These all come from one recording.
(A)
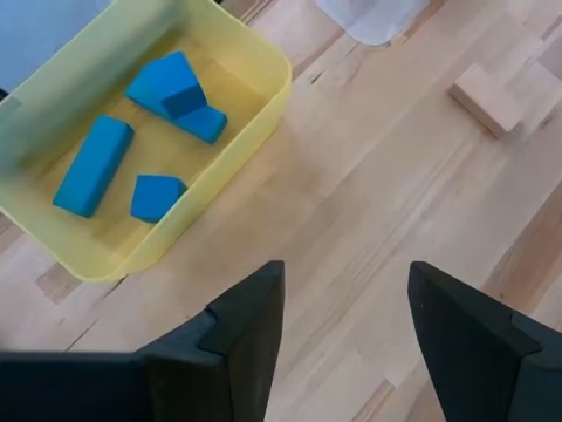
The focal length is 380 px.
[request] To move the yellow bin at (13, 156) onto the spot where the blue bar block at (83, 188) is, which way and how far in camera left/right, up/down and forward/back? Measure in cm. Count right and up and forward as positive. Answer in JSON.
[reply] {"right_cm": 4.2, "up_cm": -2.1, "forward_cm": 1.1}
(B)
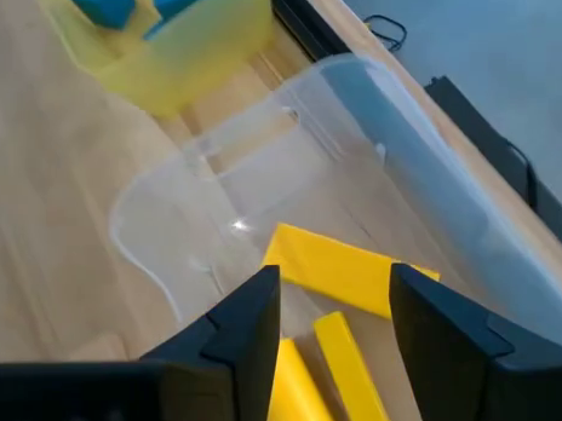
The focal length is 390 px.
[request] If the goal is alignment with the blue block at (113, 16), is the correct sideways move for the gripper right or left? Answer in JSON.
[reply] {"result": "left"}
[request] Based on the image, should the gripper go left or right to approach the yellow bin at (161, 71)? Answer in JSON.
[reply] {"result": "left"}
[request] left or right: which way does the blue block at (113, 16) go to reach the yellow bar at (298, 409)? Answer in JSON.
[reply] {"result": "right"}
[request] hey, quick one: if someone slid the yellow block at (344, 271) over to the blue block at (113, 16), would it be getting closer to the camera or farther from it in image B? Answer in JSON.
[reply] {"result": "farther"}
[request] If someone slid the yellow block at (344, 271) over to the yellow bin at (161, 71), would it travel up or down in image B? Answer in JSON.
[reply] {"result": "up"}
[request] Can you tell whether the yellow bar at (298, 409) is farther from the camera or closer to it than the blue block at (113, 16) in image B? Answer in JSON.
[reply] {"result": "closer"}
